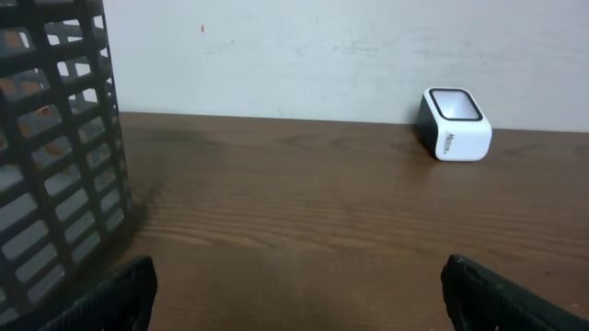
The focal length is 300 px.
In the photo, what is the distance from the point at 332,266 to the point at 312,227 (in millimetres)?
58

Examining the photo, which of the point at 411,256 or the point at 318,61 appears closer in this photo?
the point at 411,256

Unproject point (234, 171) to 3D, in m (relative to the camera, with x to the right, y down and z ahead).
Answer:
(-0.094, 0.007, 0.449)

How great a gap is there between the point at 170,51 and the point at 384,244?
50.0 centimetres

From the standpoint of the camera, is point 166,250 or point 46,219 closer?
point 46,219

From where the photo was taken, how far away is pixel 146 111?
620 mm

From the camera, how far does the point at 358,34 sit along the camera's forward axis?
0.527 metres

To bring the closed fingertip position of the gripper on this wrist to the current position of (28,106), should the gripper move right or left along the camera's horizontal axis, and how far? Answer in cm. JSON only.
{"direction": "left", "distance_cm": 15.9}

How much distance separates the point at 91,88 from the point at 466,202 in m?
0.431

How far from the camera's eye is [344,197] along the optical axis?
0.402 meters

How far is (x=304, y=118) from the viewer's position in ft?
2.016

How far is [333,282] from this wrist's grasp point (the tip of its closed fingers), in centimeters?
20.9

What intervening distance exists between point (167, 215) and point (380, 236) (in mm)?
254

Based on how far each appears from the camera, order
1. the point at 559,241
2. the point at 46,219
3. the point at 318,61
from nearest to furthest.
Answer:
the point at 46,219, the point at 559,241, the point at 318,61

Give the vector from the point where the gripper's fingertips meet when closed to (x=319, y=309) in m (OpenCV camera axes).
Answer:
(0.021, 0.092, 0.167)

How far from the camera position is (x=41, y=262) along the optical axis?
0.210 m

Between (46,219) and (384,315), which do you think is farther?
(384,315)

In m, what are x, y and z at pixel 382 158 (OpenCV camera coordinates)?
(0.141, -0.013, 0.492)

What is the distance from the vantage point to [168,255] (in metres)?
0.309

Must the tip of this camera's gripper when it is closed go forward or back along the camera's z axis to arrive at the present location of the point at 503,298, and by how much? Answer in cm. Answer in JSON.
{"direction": "back", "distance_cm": 2.8}

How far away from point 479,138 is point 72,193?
523 mm

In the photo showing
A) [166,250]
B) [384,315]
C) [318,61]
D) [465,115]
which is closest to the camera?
[384,315]

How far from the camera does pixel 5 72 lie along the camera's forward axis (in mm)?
160

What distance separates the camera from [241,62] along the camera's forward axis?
0.559 meters

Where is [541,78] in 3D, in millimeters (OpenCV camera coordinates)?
(462, -166, 558)

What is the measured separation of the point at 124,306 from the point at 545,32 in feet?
2.310

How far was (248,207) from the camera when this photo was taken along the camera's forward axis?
378 millimetres
